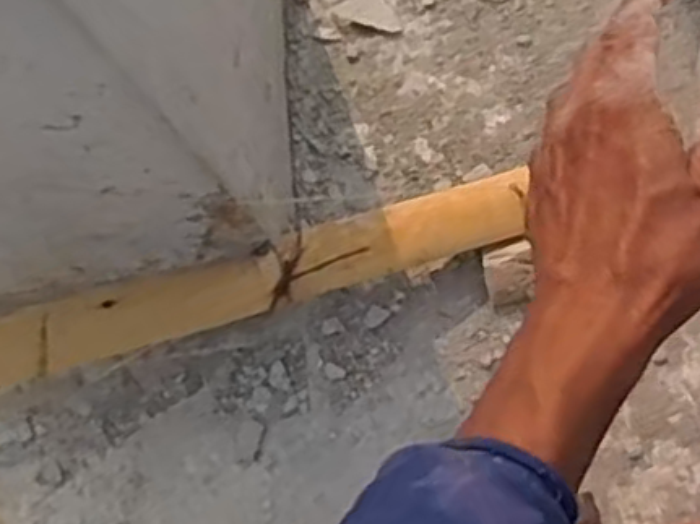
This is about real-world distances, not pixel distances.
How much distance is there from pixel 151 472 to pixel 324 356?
0.14 metres

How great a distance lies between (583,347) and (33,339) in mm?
403

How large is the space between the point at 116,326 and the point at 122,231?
0.06 meters

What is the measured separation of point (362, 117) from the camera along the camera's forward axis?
2.481ft

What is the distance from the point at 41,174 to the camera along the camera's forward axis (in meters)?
0.54

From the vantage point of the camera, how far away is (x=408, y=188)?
0.73 meters

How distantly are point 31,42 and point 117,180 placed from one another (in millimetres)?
139

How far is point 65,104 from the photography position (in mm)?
472

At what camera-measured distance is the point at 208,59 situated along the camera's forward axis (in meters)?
0.56

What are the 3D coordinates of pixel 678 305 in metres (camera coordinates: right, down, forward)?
(0.107, 0.015, 0.299)

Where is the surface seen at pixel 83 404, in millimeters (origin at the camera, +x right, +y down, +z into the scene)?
(-179, 101, 739)

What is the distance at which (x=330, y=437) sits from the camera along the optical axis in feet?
2.25

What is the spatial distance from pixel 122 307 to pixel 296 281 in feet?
0.34

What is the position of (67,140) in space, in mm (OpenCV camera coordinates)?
(-128, -58, 499)

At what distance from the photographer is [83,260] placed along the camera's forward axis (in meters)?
0.67

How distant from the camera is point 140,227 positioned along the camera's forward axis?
0.61 m

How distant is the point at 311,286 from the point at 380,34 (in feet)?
0.78

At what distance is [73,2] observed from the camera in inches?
15.87
